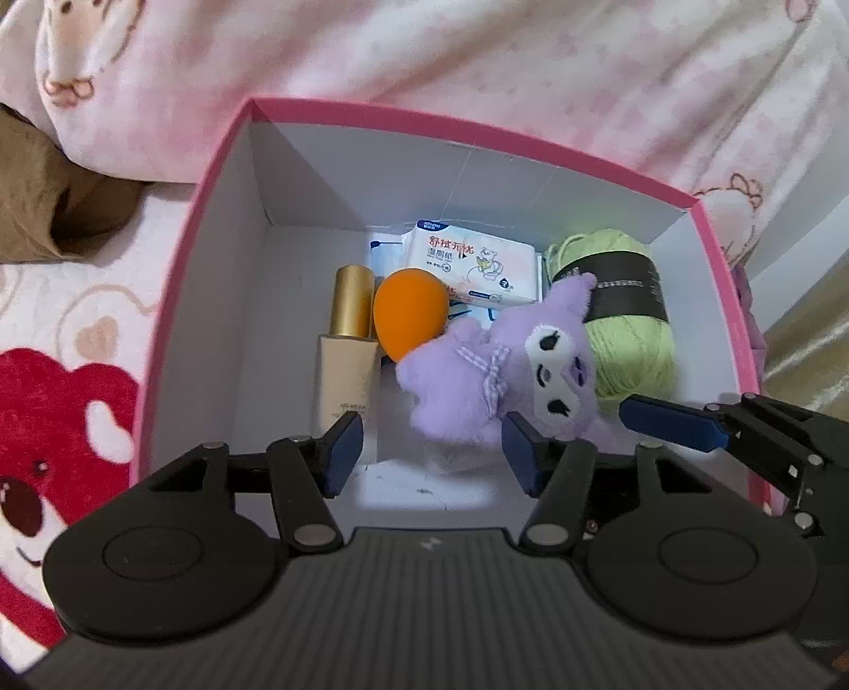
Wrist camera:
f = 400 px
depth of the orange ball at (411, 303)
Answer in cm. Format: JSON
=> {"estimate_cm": 18.8}
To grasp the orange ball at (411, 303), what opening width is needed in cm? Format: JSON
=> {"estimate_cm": 4.2}
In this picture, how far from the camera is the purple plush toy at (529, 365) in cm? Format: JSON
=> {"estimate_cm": 17.5}
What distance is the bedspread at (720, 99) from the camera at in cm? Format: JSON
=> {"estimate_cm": 17.6}
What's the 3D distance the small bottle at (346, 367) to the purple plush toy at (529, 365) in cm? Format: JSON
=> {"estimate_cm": 8.7}
